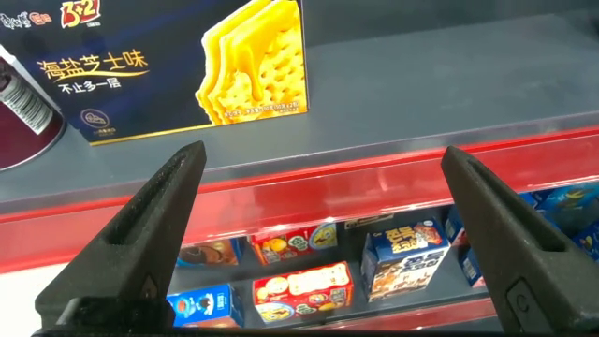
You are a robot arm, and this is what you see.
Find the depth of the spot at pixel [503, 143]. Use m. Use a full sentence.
The spot at pixel [503, 143] has a depth from the camera of 0.210 metres.
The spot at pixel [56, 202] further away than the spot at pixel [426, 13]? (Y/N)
N
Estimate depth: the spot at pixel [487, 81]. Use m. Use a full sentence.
The camera depth at the spot at pixel [487, 81] is 0.234 metres.
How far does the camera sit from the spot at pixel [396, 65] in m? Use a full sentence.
The distance between the lens and the spot at pixel [396, 65] is 0.251 metres.
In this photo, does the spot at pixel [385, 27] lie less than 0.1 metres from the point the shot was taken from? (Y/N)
N
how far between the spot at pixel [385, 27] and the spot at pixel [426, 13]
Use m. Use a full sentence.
Going straight from the spot at pixel [385, 27] to the spot at pixel [426, 13] covers 0.051 metres.
